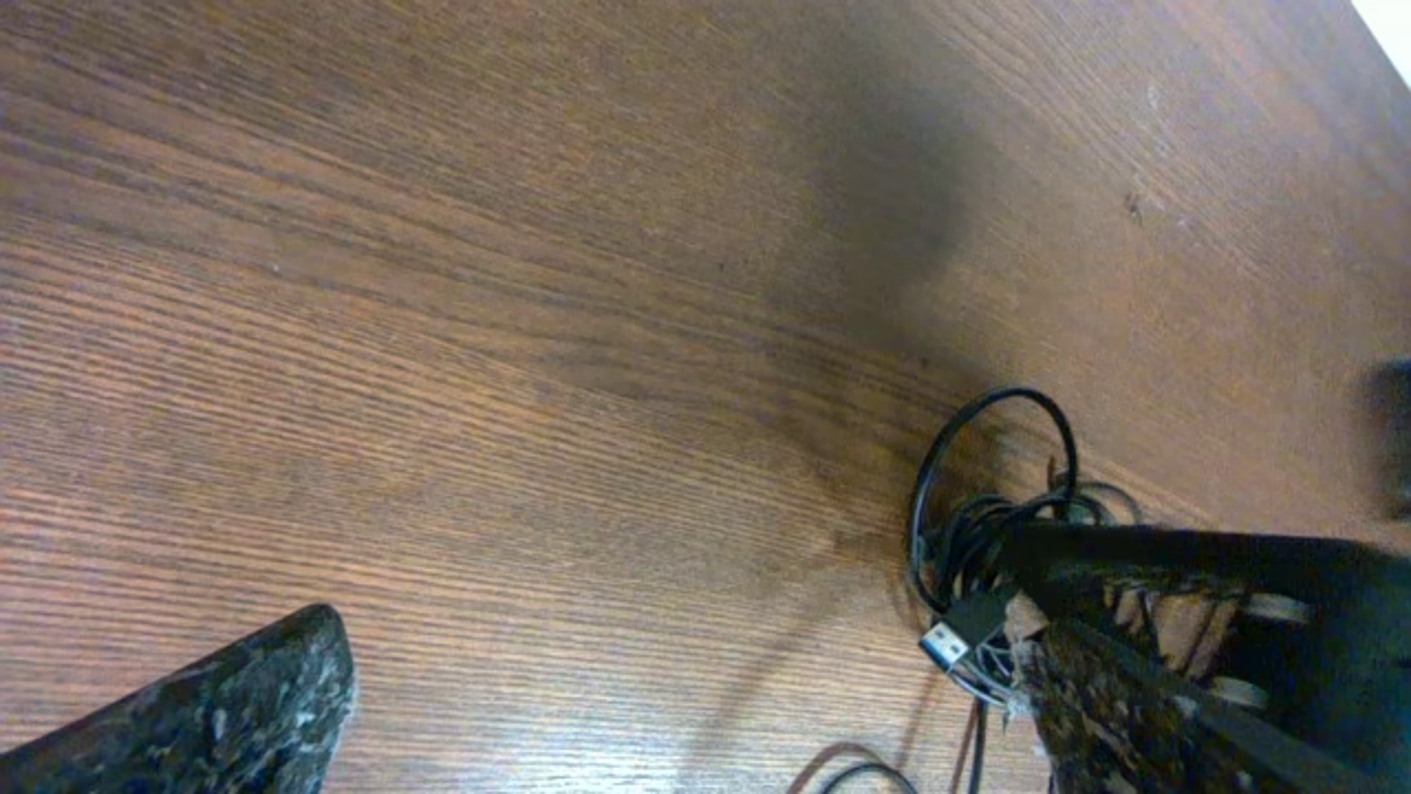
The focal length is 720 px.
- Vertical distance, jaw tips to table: 10.1 cm
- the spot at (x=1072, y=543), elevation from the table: 6.9 cm
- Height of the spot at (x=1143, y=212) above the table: 0.0 cm
